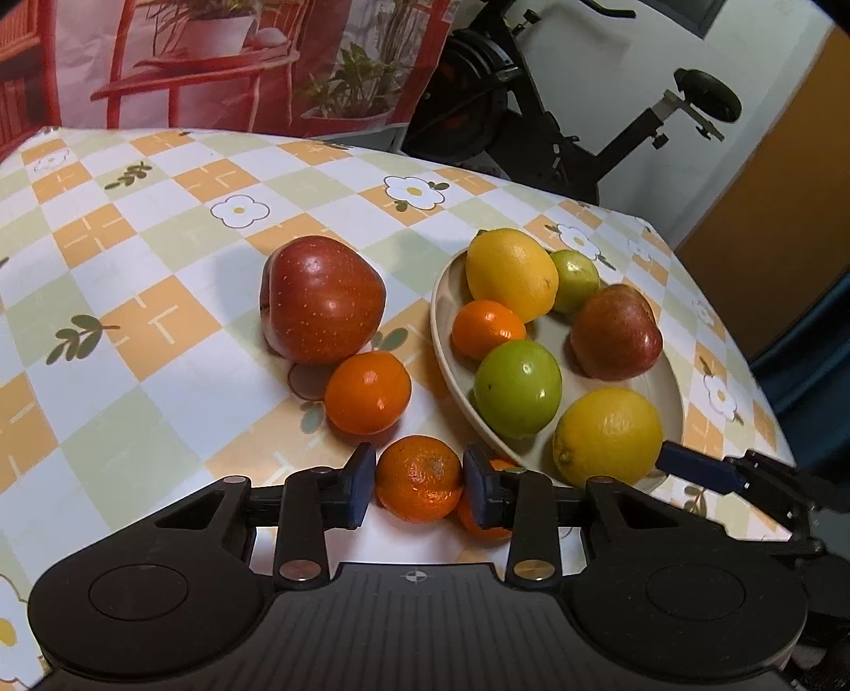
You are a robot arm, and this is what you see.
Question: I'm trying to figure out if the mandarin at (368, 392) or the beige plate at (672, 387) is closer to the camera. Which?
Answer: The mandarin.

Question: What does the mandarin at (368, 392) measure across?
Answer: Approx. 4.3 centimetres.

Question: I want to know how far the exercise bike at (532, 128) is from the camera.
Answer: Approx. 102.1 centimetres.

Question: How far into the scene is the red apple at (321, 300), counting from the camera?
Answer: Approx. 15.8 centimetres.

